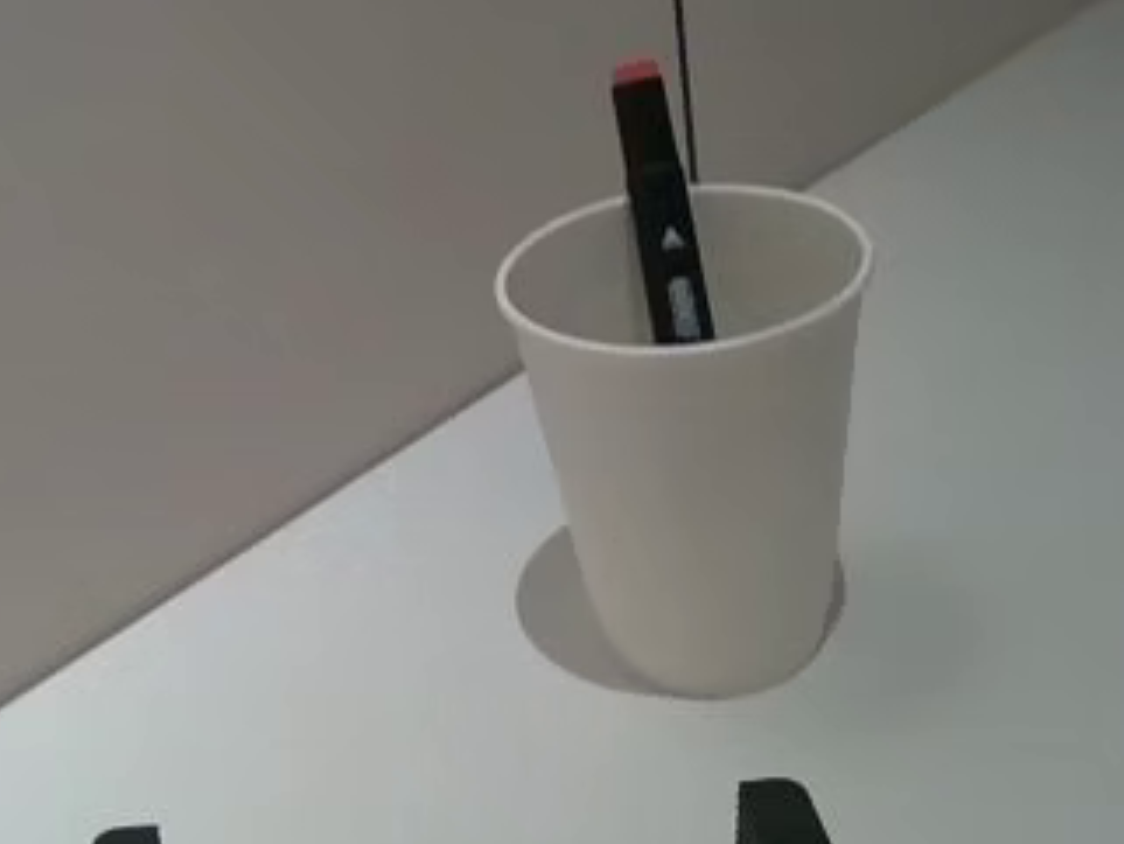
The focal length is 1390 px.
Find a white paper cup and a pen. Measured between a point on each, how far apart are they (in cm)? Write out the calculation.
White paper cup: at (698, 450), depth ~ 30.9 cm
Pen: at (677, 292), depth ~ 34.9 cm
Difference in the image plane ~ 3.8 cm
Depth difference = 34.9 - 30.9 = 4.0 cm
Straight-line distance = sqrt(difference in the image plane**2 + depth difference**2) = sqrt(3.8**2 + 4.0**2) = 5.5 cm
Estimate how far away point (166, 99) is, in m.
0.394
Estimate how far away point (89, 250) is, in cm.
38.9
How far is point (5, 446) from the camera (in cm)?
38.6
